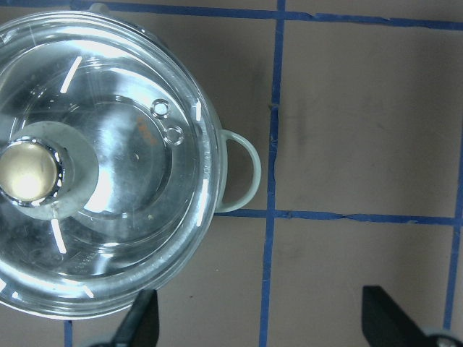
**Question:** How far left/right must the TCP travel to sit in line with the lid @ [110, 158]?
A. right 140 mm
B. left 140 mm
**Answer:** B

**Question:** How far left/right must the TCP travel to sit in line with the beige knob @ [27, 164]?
A. left 141 mm
B. right 141 mm
**Answer:** A

**Question:** How far forward until the jaws are level with the lid @ [110, 158]?
A. 421 mm
B. 193 mm
**Answer:** B

**Question:** how much further forward from fingertips to the beige knob @ [27, 164]
A. 55 mm
B. 403 mm
C. 208 mm
D. 107 mm
**Answer:** A

